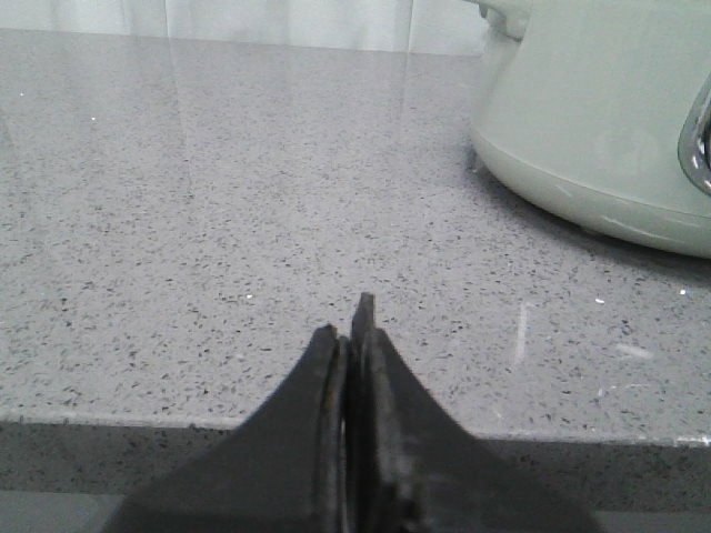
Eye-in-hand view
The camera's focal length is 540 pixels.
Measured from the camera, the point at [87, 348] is 20.8 cm away.
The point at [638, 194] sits 25.7 cm from the camera.
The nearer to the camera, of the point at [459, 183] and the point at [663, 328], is the point at [663, 328].
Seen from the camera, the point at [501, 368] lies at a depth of 21.0 cm.
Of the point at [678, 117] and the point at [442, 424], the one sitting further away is the point at [678, 117].
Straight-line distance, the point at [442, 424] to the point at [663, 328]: 20.3 cm.
